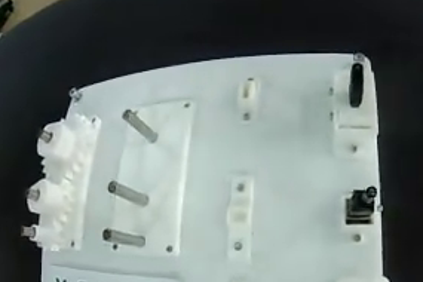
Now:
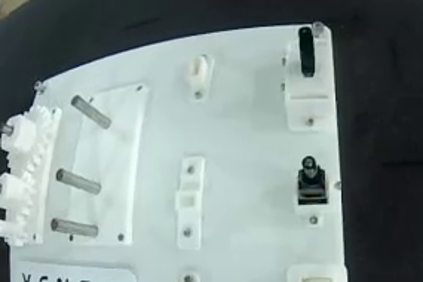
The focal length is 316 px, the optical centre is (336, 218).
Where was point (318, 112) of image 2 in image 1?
[361, 140]
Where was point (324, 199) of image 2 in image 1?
[368, 220]
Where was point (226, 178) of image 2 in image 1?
[276, 198]
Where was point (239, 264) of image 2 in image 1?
[288, 278]
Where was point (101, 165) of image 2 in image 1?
[148, 178]
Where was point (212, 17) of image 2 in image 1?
[256, 39]
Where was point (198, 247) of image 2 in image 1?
[248, 260]
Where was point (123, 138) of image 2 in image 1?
[171, 153]
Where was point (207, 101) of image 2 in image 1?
[255, 123]
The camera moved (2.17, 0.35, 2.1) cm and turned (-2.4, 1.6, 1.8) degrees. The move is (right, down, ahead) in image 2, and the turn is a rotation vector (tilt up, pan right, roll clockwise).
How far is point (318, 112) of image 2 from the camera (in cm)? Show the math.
In image 1: (361, 140)
Lens distortion: too large to triangulate
Estimated depth ~ 18.5 cm
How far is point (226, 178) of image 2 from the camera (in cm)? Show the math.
In image 1: (276, 198)
Lens distortion: too large to triangulate
Estimated depth ~ 18.6 cm
